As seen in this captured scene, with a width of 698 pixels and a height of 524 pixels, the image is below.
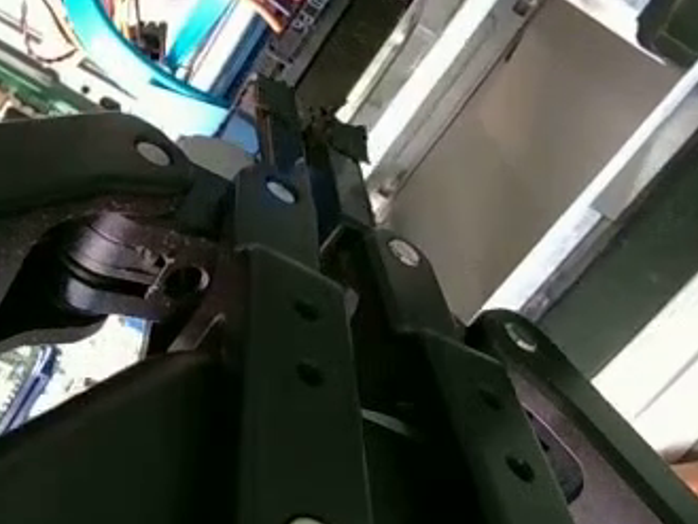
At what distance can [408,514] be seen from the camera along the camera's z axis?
0.086 metres

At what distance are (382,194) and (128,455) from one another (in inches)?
11.47

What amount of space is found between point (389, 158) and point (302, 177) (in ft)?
0.738

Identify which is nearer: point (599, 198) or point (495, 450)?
point (495, 450)

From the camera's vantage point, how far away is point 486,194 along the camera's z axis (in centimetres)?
27.8

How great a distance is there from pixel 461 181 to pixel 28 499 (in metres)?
0.252

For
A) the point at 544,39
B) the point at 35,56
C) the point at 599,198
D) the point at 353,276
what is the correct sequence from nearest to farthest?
1. the point at 353,276
2. the point at 599,198
3. the point at 544,39
4. the point at 35,56

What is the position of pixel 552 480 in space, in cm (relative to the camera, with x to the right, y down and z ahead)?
(2.0, 2.2, 9.1)

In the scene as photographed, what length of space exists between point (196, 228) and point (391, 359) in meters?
0.030

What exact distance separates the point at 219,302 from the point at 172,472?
0.085 ft

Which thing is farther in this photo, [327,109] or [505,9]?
[505,9]

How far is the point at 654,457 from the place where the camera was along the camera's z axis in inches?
4.55

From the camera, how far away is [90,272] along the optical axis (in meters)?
0.106

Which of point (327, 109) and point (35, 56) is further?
point (35, 56)

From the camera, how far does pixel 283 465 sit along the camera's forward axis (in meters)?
0.072

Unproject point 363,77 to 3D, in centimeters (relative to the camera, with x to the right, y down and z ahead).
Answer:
(0.3, -4.0, 18.1)

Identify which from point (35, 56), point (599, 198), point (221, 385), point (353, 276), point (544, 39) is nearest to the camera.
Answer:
point (221, 385)

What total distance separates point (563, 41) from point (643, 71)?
0.269 ft

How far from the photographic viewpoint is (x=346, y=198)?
0.474 ft

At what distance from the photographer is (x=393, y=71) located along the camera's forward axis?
0.184 meters

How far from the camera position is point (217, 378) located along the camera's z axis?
0.287 feet

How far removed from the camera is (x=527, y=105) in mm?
281

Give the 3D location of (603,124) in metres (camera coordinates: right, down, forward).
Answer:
(0.061, -0.034, 0.213)
